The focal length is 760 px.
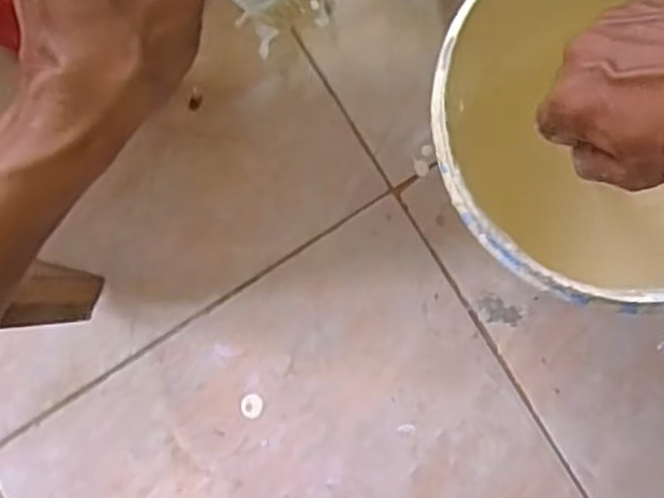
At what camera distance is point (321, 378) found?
1.964ft

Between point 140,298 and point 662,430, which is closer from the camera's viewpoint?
point 662,430

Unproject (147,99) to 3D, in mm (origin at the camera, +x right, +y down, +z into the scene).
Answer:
(-74, -62, 323)

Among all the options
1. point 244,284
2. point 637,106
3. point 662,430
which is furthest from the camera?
point 244,284

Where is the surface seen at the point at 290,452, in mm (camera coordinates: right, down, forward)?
(-29, 157, 603)

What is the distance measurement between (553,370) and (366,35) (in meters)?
0.30

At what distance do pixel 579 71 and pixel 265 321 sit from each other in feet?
1.15

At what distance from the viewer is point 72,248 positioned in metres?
0.65

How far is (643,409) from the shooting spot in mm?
537

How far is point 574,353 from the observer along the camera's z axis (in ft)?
1.82

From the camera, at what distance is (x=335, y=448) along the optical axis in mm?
595

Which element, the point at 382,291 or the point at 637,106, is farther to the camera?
the point at 382,291

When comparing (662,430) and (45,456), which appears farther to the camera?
(45,456)

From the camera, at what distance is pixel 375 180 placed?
60.0 centimetres

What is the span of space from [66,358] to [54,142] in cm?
37.9

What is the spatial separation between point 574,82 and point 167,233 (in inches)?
14.94

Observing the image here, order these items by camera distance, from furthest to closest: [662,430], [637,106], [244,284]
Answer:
[244,284], [662,430], [637,106]

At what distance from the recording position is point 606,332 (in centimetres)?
55.0

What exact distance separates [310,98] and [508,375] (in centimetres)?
26.9

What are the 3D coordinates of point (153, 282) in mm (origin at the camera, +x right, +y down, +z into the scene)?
(-138, 26, 628)

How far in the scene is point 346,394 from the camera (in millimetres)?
594

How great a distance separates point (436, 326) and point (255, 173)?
0.617ft

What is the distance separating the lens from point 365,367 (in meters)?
0.59
